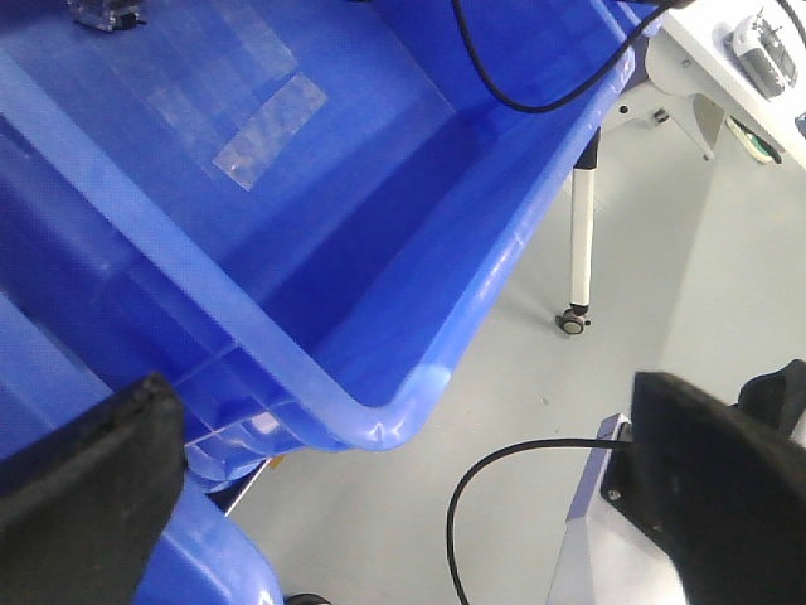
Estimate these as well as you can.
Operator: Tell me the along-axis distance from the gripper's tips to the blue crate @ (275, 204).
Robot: ~33.2 cm.
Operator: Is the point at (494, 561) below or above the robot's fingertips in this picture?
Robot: Below.
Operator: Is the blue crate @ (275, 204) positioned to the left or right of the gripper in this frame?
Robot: Left.
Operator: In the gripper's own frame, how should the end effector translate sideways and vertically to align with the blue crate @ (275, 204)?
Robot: Left 8.6 cm, then down 3.4 cm.
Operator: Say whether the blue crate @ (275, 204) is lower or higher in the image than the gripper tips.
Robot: Higher.
